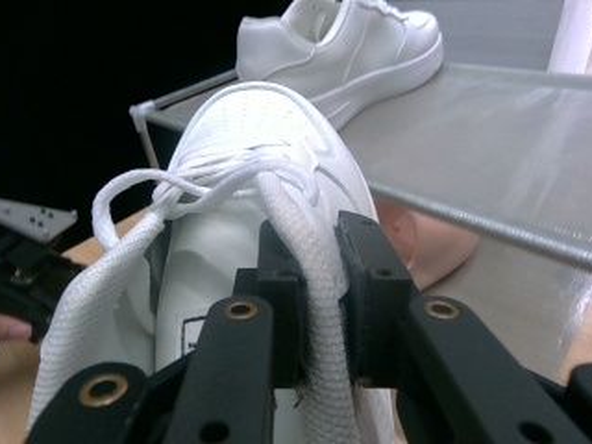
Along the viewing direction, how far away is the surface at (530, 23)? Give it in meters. Its depth is about 1.427 meters.
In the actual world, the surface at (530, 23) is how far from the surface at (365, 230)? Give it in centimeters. Somewhere around 170.2 centimeters.
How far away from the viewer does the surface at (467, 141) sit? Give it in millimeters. Roughly 314 millimeters.
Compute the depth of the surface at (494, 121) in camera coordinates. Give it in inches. Maybe 13.2 inches.
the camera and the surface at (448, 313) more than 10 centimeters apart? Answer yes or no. no
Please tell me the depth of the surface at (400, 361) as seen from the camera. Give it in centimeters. Looks like 7.8 centimeters.
